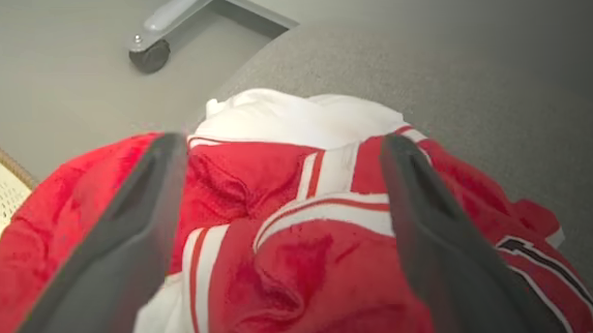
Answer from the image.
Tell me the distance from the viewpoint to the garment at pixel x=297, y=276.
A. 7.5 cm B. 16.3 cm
B
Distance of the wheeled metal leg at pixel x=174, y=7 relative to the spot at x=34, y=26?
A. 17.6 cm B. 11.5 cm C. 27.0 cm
C
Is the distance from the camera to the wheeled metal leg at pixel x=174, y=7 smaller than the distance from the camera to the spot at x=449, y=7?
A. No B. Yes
A
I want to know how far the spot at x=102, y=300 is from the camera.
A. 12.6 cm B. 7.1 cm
B
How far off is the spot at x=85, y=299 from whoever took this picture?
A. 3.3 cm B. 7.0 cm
B
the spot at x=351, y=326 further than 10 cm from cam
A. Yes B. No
A
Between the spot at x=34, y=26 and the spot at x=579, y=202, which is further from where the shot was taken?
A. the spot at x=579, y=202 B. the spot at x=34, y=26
B
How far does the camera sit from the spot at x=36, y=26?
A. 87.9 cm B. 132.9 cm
A
